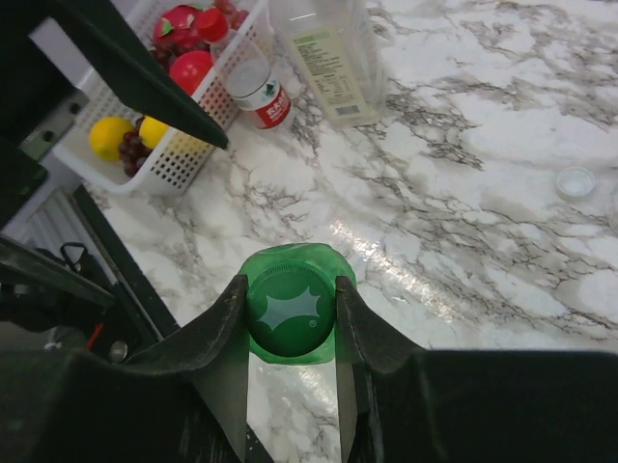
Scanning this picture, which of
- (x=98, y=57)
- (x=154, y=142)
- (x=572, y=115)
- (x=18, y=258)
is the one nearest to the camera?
(x=18, y=258)

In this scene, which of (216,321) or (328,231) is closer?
(216,321)

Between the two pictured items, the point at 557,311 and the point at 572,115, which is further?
the point at 572,115

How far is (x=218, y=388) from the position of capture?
0.226 feet

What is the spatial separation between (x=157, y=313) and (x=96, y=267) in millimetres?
156

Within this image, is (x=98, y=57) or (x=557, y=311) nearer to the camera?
(x=98, y=57)

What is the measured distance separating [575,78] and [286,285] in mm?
449

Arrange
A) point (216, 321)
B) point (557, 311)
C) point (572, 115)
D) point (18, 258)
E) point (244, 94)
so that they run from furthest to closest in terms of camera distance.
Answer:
1. point (244, 94)
2. point (572, 115)
3. point (557, 311)
4. point (18, 258)
5. point (216, 321)

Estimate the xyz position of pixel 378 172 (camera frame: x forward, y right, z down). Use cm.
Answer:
(45.6, 8.0, -7.4)

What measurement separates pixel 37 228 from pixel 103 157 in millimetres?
228

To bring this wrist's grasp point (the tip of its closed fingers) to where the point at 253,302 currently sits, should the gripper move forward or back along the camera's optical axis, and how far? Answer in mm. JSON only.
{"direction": "back", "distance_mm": 37}

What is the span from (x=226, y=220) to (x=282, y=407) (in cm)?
25.0

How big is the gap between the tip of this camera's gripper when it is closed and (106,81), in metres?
0.142

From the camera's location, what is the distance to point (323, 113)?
1.706 ft

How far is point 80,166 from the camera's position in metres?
0.517

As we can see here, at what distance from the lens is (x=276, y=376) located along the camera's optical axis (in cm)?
41.7

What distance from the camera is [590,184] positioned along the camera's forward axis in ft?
1.187

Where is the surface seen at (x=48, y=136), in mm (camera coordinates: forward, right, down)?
(194, -136, -50)

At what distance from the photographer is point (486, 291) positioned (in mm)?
366

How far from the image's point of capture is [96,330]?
0.529 m

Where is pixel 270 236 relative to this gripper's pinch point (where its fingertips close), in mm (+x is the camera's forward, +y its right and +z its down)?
(334, -46, -15)

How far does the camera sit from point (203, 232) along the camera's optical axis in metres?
0.528

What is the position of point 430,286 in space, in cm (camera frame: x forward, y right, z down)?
(38.7, 12.1, 5.5)

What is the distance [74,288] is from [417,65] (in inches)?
18.75

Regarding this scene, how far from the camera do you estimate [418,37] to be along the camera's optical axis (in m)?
0.505

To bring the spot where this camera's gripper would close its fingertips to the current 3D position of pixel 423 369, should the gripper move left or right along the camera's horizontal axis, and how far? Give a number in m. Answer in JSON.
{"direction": "right", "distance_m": 0.016}

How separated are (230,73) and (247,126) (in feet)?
0.421
